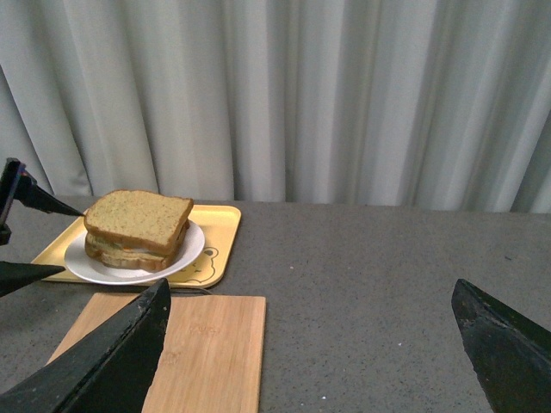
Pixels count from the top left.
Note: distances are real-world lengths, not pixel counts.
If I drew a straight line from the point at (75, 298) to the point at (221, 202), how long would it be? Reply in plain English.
Close to 13.0 inches.

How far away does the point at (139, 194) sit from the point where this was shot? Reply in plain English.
About 22.4 inches.

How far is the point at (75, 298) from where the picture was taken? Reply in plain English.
It's roughly 19.0 inches from the lens.

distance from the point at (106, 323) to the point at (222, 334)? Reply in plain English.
I'd say 14.0 inches.

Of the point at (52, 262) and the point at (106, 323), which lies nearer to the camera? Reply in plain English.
It looks like the point at (106, 323) is nearer.

